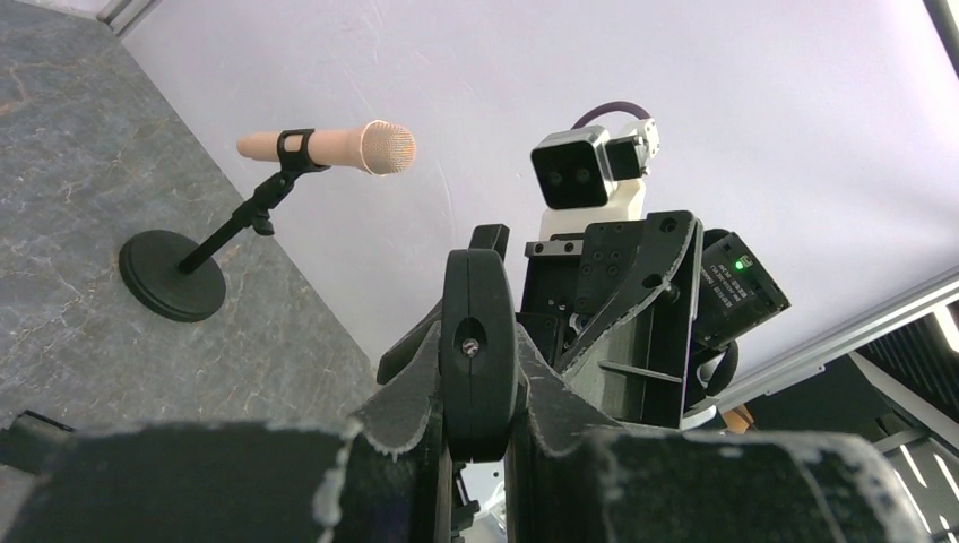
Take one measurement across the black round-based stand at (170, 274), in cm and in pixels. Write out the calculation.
Real span ≈ 11.3 cm
Opposite edges: (133, 237), (211, 315)
Span in the image = √((211 − 133)² + (315 − 237)²) = 110 px
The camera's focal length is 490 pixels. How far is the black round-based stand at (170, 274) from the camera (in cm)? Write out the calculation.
Distance = focal length × real span / span in the image = 490 × 11.3 / 110 = 50.3 cm
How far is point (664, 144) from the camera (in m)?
0.716
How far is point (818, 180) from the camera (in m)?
0.709
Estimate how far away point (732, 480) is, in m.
0.033
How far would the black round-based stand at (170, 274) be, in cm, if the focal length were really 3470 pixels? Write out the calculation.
Distance = focal length × real span / span in the image = 3470 × 11.3 / 110 = 356.5 cm
